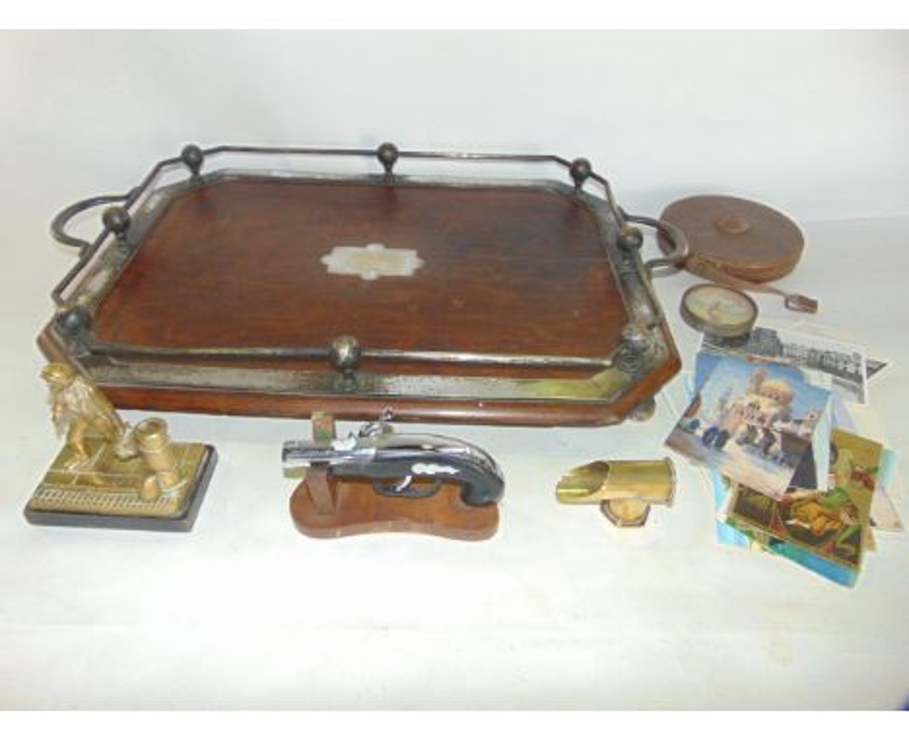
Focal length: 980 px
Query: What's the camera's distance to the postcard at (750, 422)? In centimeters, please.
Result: I'd estimate 79.5 centimeters.
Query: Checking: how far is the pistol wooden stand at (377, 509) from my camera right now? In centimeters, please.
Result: I'd say 70.1 centimeters.
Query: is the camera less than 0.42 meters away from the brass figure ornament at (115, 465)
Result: nope
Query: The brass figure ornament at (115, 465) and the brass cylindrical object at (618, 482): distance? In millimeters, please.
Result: Roughly 361 millimeters.
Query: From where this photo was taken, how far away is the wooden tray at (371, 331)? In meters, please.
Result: It's 0.763 meters away.
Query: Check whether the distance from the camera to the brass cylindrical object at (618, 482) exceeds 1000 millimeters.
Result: nope
